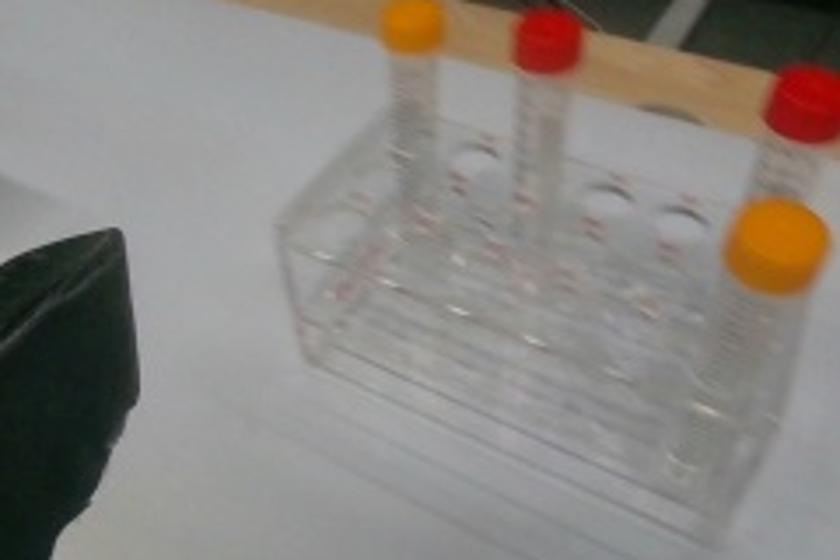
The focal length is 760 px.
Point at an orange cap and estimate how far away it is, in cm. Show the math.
Position in the image: (778, 232)
Opposite edges: (777, 201), (777, 292)
Span in the image = 292 - 201 = 91 px
True span: about 2.0 cm
Distance = focal length * true span / span in the image = 760 * 2.0 / 91 = 16.7 cm
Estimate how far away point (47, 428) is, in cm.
7.1
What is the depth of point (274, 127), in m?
0.398
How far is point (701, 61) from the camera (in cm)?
46.8
